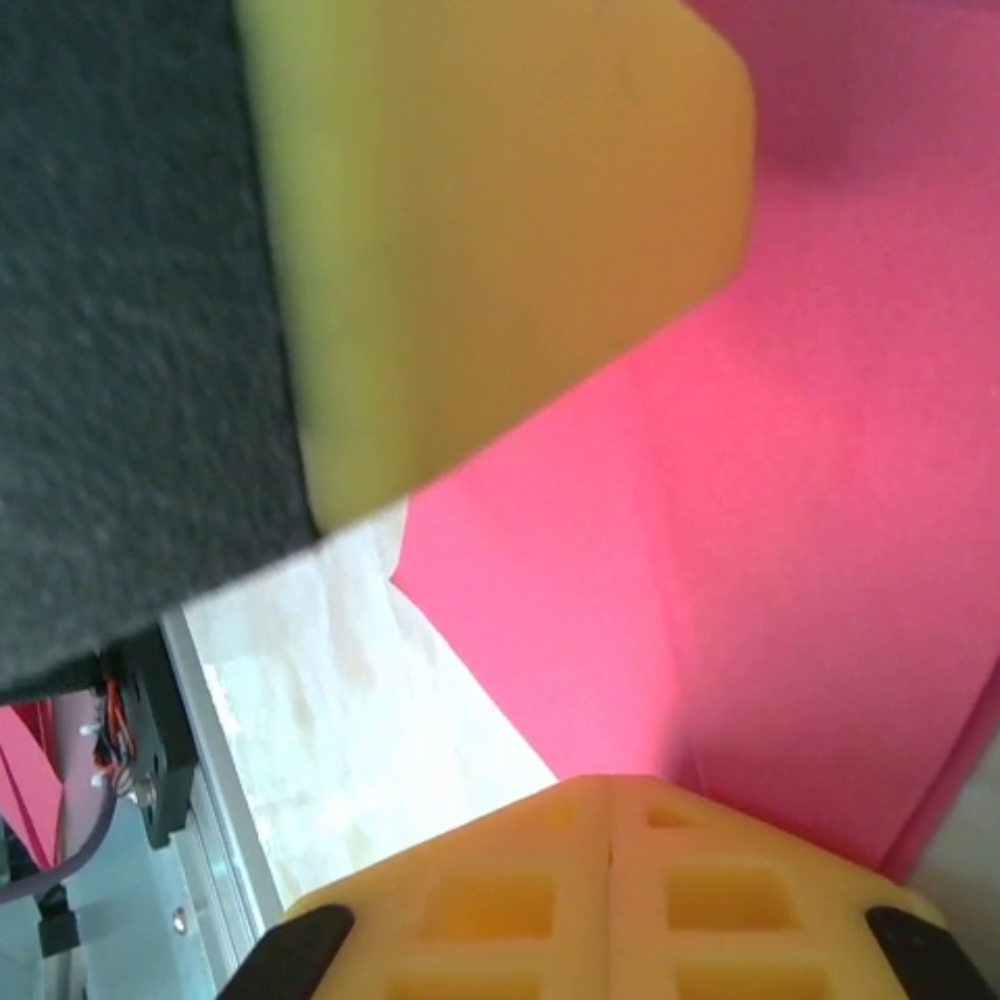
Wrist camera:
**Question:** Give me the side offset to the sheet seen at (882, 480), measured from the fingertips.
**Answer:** Right by 2.3 centimeters

